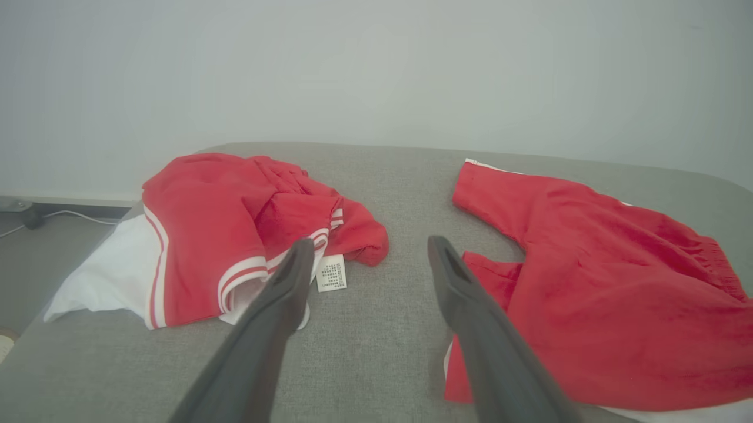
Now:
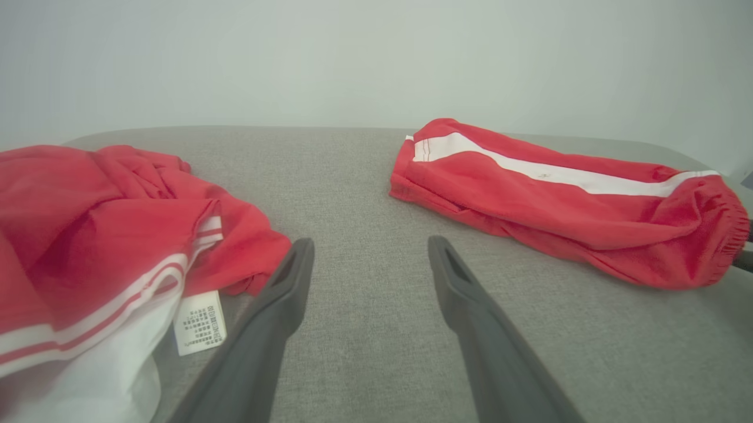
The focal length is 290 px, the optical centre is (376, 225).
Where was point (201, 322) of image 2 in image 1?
[332, 272]
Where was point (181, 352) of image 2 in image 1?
[319, 290]
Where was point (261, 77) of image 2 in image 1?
[344, 103]
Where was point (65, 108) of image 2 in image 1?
[192, 121]
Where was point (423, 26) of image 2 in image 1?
[484, 63]
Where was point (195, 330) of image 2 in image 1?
[328, 277]
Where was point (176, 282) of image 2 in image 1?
[323, 245]
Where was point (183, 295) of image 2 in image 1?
[324, 254]
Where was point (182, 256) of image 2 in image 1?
[327, 230]
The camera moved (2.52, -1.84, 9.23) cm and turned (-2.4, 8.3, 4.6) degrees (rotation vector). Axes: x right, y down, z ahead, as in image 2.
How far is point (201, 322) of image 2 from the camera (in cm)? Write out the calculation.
Match in image 1: (332, 272)
Lens distortion: small
With the camera's turn undone = (332, 272) rotated by (2.4, -8.3, -4.6) degrees = (292, 266)
Shift in x = 292 − 201 = 91 px
Pixels from centre = 292 − 376 = -84 px
Depth = (focal length × move right − pixels from centre × move ahead) ÷ shift = (290 × 2.52 − (-84) × 9.23) ÷ 91 = (730.8 − (-775.32)) ÷ 91 = 1506.12 ÷ 91 = 16.6 cm
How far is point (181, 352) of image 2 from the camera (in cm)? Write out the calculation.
Match in image 1: (319, 290)
Lens distortion: small
With the camera's turn undone = (319, 290) rotated by (2.4, -8.3, -4.6) degrees = (280, 286)
Shift in x = 280 − 181 = 99 px
Pixels from centre = 280 − 376 = -96 px
Depth = (focal length × move right − pixels from centre × move ahead) ÷ shift = (290 × 2.52 − (-96) × 9.23) ÷ 99 = (730.8 − (-886.08)) ÷ 99 = 1616.88 ÷ 99 = 16.3 cm
